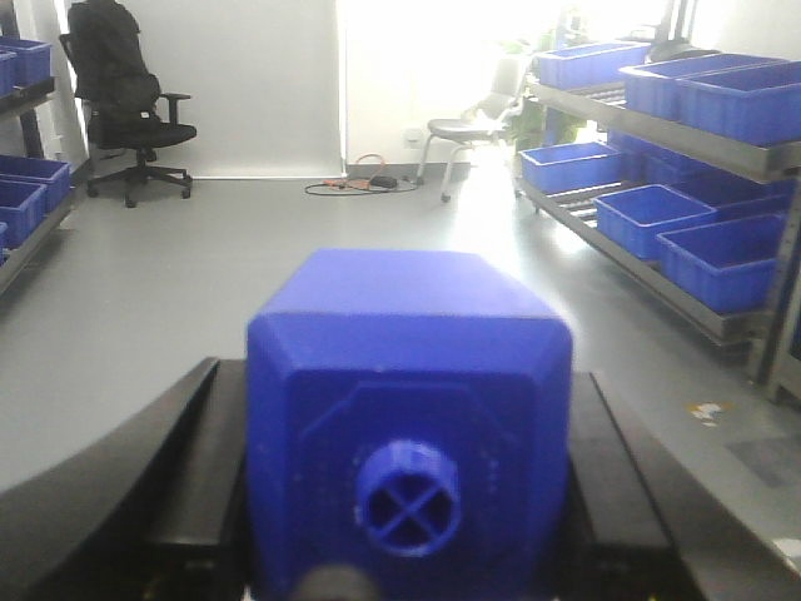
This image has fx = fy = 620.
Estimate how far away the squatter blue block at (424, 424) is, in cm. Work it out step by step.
Real span ≈ 4.2 cm
Endpoints: (247, 423), (569, 426)
Apparent span = sqrt((569 - 247)^2 + (426 - 423)^2) = 322 px
Depth = focal length * real span / apparent span = 620 * 4.2 / 322 = 8.1 cm
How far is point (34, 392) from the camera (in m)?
1.801
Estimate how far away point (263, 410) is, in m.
0.079
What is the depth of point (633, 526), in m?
0.072
